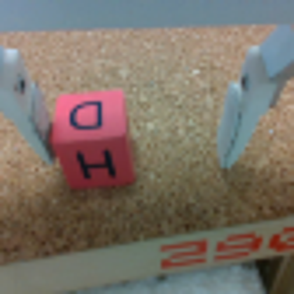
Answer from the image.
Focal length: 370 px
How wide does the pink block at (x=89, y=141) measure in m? 0.033
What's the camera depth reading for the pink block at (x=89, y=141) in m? 0.169
